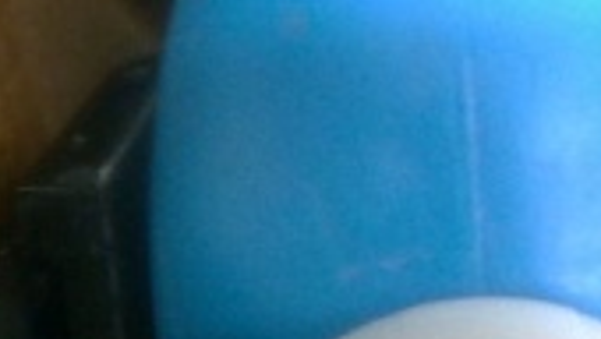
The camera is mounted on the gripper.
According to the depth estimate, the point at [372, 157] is 7 centimetres from the camera.
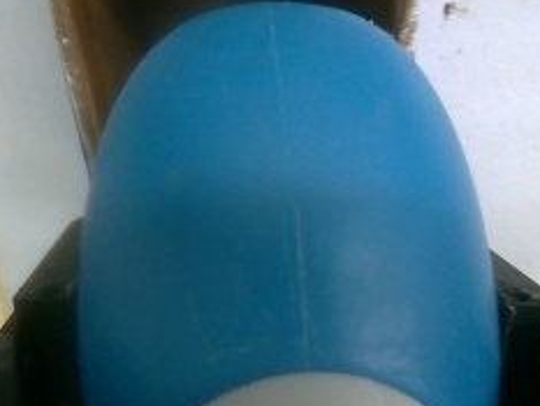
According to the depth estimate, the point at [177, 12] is 29 centimetres from the camera.
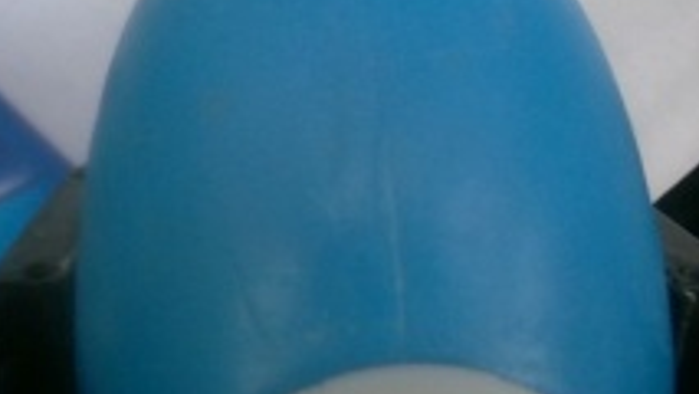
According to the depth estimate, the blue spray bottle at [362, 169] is 7 centimetres from the camera.
